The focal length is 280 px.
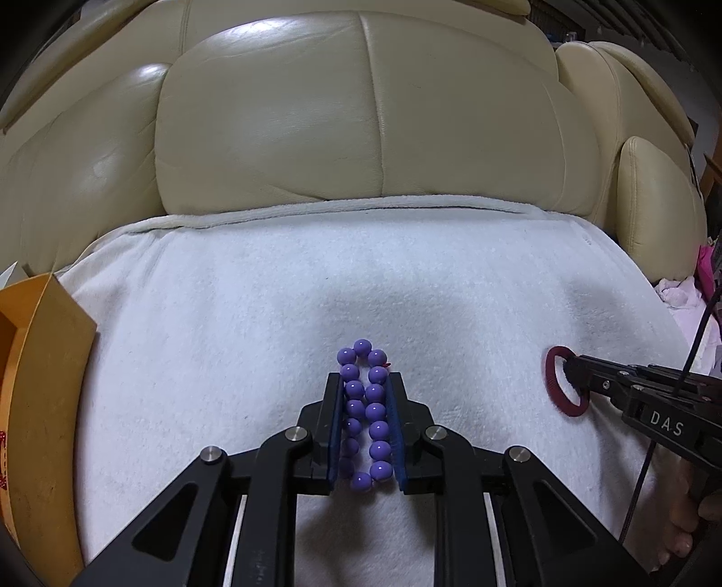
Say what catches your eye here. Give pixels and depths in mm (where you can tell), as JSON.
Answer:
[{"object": "hair tie", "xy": [553, 384]}, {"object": "orange cardboard box", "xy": [40, 361]}, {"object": "white towel", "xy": [225, 316], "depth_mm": 157}, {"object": "purple bead bracelet", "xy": [364, 408]}]

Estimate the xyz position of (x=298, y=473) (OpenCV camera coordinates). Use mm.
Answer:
(-18, 46, 67)

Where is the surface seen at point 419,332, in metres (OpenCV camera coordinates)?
(0.033, 0.012, 0.155)

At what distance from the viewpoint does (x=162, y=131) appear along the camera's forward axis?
0.20 m

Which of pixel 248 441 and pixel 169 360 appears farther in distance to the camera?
pixel 169 360

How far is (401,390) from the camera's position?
10.5 centimetres

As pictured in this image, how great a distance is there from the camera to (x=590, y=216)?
1.150 ft

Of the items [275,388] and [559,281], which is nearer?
[275,388]

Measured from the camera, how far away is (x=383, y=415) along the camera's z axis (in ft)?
0.38

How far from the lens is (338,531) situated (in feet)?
0.29

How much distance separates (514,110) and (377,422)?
351 millimetres

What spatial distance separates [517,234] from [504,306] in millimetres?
114

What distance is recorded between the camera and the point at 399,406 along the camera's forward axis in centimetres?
9.4

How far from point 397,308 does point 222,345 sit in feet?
0.34

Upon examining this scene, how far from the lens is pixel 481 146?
23.5 centimetres

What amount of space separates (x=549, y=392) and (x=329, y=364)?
5.09 inches

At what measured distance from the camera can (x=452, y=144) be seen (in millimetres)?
229

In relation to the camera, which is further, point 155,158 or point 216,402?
point 155,158
